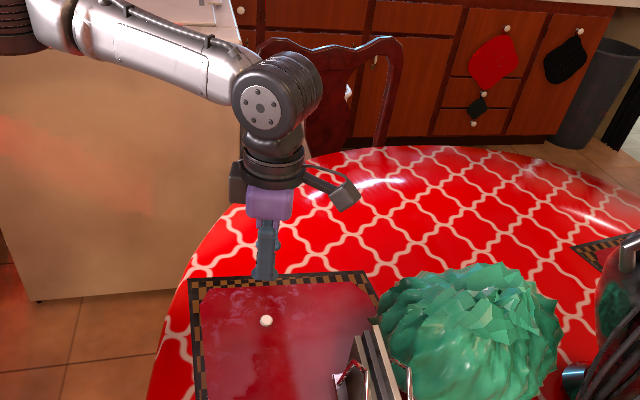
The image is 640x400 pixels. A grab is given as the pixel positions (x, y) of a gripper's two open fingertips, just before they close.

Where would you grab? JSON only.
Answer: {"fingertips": [[251, 320], [281, 322]]}

